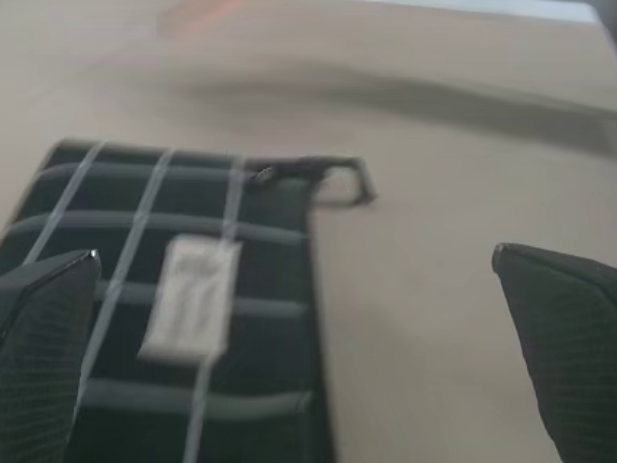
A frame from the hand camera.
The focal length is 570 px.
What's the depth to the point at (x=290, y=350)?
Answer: It's about 7.5 in away.
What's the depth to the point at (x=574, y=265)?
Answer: It's about 3.4 in away.
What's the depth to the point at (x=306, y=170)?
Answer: It's about 11.0 in away.
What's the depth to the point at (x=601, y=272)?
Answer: It's about 3.2 in away.
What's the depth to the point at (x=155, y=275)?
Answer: It's about 8.2 in away.
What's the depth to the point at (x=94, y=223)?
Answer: It's about 9.0 in away.
